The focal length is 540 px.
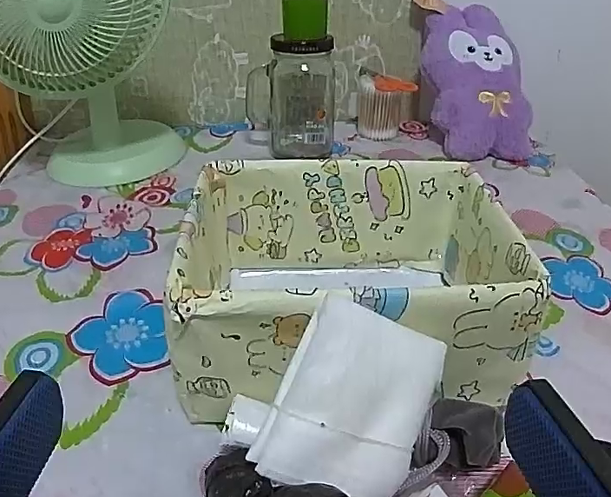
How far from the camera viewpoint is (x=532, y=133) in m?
0.785

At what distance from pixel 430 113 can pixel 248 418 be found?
56.2 cm

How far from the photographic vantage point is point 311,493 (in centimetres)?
19.3

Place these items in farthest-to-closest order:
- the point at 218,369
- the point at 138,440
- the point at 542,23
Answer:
the point at 542,23, the point at 138,440, the point at 218,369

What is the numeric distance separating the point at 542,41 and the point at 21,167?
2.481 feet

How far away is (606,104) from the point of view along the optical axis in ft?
2.522

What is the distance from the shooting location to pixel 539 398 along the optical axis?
0.318 ft

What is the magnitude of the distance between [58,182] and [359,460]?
48.9 centimetres

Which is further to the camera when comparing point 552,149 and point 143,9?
point 552,149

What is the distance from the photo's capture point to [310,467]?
225 mm

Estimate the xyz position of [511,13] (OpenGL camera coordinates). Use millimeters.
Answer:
(303, 335, -680)

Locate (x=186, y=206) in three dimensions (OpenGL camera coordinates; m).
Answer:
(-0.119, 0.042, -0.523)

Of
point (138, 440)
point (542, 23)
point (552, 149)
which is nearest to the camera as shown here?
point (138, 440)

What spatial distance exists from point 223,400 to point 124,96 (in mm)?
548

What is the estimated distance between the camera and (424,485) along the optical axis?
0.261m

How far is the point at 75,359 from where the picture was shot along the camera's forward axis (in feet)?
1.105

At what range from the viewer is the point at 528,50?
71.3 cm

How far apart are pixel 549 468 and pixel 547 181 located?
566 mm

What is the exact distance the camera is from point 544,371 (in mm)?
332

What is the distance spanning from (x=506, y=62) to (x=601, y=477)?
0.646 m

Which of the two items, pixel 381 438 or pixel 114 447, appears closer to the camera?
pixel 381 438

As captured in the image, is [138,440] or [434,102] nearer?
[138,440]

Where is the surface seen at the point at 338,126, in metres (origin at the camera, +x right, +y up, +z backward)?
(0.045, 0.166, -0.716)
